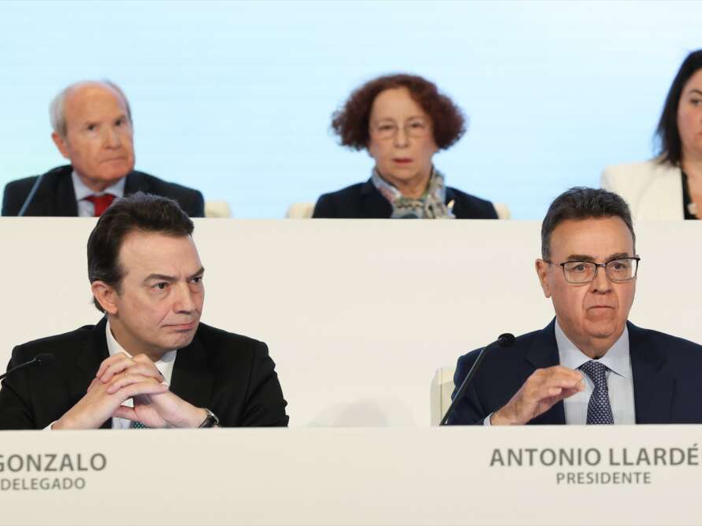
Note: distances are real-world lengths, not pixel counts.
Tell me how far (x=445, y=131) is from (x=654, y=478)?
5.03 metres

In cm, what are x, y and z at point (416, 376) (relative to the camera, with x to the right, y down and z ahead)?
(17, 28, 622)

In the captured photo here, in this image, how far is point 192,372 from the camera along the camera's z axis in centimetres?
466

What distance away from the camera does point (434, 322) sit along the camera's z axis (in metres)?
6.30

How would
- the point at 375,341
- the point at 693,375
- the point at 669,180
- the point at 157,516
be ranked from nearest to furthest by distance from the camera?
the point at 157,516 → the point at 693,375 → the point at 375,341 → the point at 669,180

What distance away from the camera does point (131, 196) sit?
478 cm

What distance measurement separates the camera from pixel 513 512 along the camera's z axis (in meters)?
2.96

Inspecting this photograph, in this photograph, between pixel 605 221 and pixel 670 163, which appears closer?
pixel 605 221

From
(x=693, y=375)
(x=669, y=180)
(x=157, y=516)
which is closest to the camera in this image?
(x=157, y=516)

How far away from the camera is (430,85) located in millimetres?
7972

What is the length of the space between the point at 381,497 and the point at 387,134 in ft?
16.2

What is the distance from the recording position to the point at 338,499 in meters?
2.97

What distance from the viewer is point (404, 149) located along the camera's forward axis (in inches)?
303

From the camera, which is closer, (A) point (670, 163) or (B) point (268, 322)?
(B) point (268, 322)

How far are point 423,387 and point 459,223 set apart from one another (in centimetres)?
48

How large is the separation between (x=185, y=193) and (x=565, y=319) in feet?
9.65

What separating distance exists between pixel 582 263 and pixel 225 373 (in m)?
0.72

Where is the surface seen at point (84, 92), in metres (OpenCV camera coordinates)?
(-0.85, -0.54, 7.85)

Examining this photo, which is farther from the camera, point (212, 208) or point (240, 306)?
point (212, 208)

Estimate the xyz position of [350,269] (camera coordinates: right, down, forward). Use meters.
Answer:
(0.00, 0.02, 6.38)

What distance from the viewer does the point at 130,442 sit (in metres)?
2.97

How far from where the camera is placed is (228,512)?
298cm

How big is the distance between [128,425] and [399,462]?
4.98ft
